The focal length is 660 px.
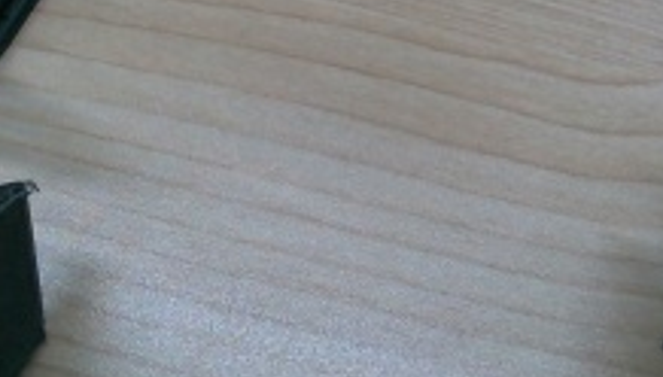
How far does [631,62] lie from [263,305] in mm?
79

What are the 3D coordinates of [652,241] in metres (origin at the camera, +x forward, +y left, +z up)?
(0.106, -0.050, -0.008)

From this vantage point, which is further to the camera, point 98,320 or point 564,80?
point 564,80

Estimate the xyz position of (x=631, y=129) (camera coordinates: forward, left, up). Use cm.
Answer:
(11.5, -5.1, 1.0)

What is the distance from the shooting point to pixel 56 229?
0.10m

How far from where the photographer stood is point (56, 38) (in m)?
0.12

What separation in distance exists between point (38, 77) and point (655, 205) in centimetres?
10.7

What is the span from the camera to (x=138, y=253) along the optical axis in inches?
4.02

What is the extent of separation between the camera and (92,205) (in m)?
0.10

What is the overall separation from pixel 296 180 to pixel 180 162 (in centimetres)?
1.9

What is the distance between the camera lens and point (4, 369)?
0.244 ft

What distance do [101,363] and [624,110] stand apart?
0.10 m

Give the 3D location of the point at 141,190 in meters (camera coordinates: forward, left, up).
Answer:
(0.106, 0.031, 0.000)

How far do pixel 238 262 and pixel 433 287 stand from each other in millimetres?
30

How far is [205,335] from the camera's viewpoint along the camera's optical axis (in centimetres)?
9.7

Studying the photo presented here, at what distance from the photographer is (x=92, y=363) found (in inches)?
3.74

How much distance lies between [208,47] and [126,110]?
19 mm

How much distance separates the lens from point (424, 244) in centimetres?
10.5

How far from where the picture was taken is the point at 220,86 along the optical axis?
115mm
